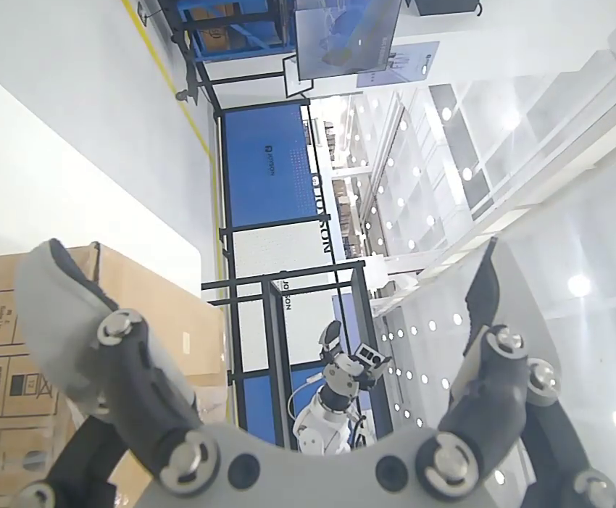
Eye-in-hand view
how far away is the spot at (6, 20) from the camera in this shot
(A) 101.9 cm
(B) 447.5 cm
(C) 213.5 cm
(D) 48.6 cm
A
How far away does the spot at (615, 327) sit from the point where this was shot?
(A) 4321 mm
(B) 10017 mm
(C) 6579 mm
A
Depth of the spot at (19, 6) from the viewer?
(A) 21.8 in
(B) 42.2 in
B
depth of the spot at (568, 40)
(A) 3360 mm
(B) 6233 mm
A
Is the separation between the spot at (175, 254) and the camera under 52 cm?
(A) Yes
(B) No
B
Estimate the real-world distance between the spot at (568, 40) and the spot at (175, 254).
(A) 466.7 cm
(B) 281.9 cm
A
